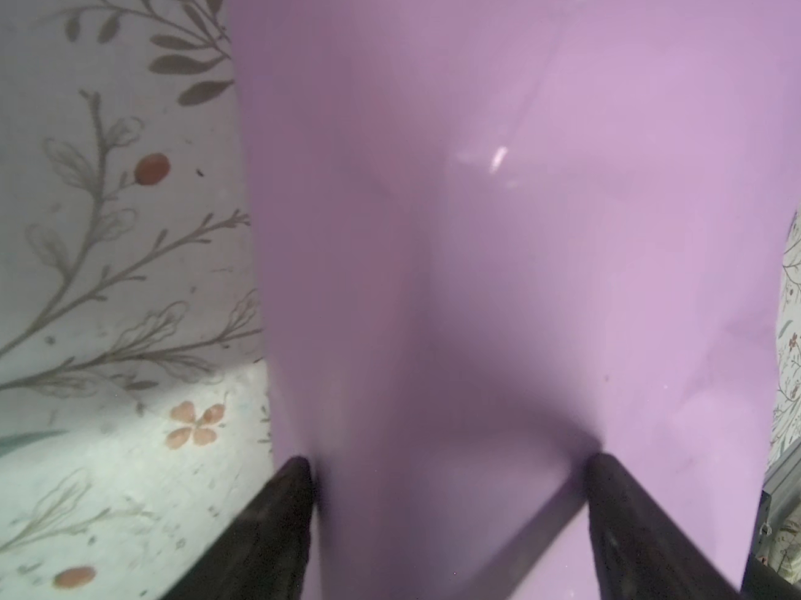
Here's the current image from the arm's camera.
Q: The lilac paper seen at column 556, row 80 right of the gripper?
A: yes
